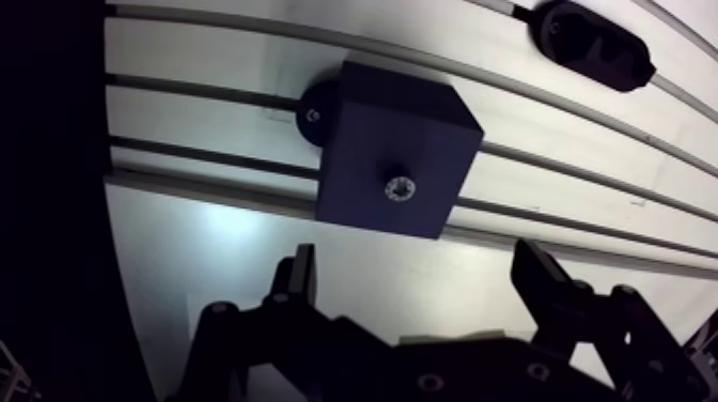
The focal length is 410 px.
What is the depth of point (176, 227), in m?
0.307
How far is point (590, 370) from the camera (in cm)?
47.7
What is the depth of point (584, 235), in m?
0.339
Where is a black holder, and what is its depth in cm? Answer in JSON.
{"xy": [594, 44], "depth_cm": 19.7}
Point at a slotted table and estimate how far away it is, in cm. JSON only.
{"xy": [214, 117], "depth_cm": 26.7}
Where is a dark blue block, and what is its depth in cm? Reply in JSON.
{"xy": [395, 150], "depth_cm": 20.6}
